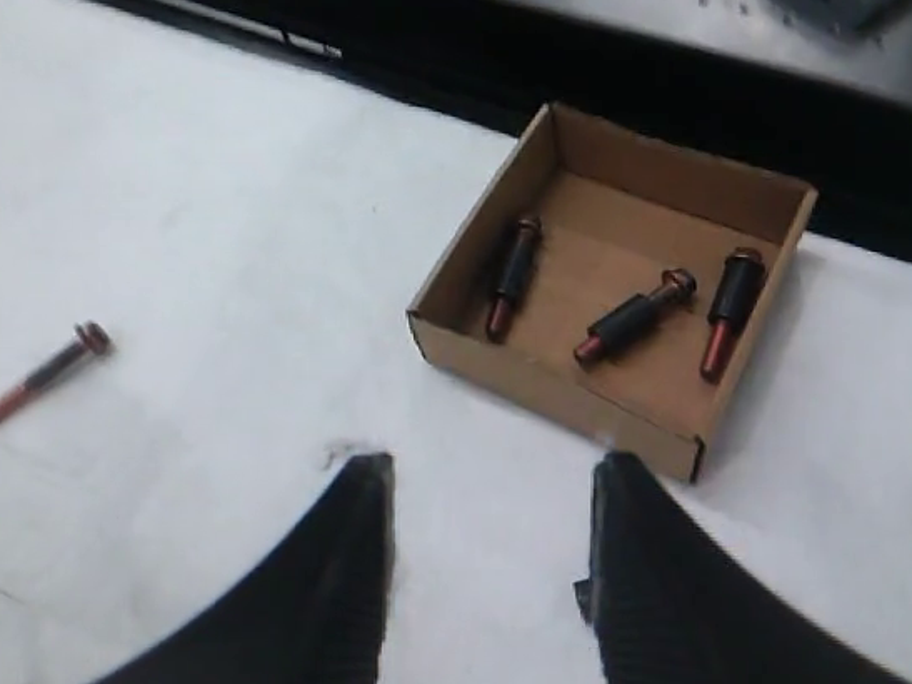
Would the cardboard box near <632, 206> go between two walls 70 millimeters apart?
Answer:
No
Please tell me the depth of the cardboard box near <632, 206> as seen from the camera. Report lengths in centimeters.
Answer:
Roughly 47.3 centimeters
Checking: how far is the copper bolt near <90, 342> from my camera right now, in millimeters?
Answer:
Roughly 448 millimeters
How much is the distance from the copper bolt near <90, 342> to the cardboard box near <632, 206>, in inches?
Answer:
Roughly 12.3 inches
